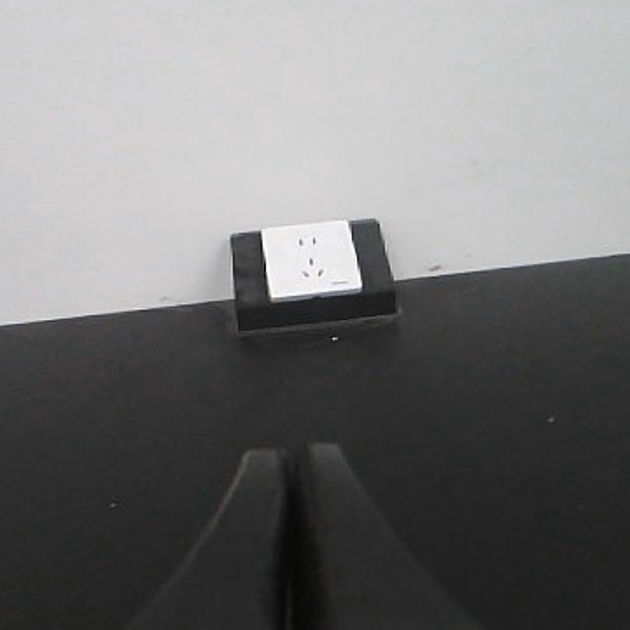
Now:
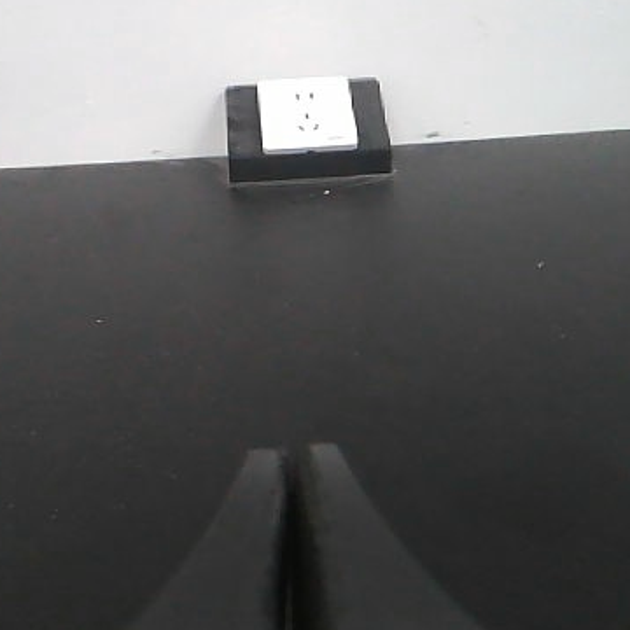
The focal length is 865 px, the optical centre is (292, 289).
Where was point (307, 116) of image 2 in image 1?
[311, 261]
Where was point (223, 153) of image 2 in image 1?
[229, 298]
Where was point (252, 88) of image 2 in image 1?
[256, 235]
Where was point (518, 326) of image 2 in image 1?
[532, 492]
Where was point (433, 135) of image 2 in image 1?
[435, 269]
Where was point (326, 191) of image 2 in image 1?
[333, 337]
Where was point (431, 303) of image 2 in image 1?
[442, 467]
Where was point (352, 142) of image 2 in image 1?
[356, 286]
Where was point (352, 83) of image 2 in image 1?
[353, 225]
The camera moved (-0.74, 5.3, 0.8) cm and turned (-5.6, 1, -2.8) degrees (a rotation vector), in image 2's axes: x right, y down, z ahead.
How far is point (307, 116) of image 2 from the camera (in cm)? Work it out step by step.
Match in image 1: (311, 261)
Lens distortion: small
Without the rotation = (311, 261) rotated by (5.6, -1, 2.8) degrees = (299, 176)
Disparity in y = 176 − 116 = 60 px
Pixels from centre = 176 − 289 = -113 px
Depth = (focal length × move down − pixels from centre × move ahead) ÷ disparity = (865 × 5.3 − (-113) × 0.8) ÷ 60 = (4584.5 − (-90.4)) ÷ 60 = 4674.9 ÷ 60 = 77.9 cm
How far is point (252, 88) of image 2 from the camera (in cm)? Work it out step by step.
Match in image 1: (256, 235)
Lens distortion: small
Without the rotation = (256, 235) rotated by (5.6, -1, 2.8) degrees = (245, 147)
Disparity in y = 147 − 88 = 59 px
Pixels from centre = 147 − 289 = -142 px
Depth = (focal length × move down − pixels from centre × move ahead) ÷ disparity = (865 × 5.3 − (-142) × 0.8) ÷ 59 = (4584.5 − (-113.6)) ÷ 59 = 4698.1 ÷ 59 = 79.6 cm
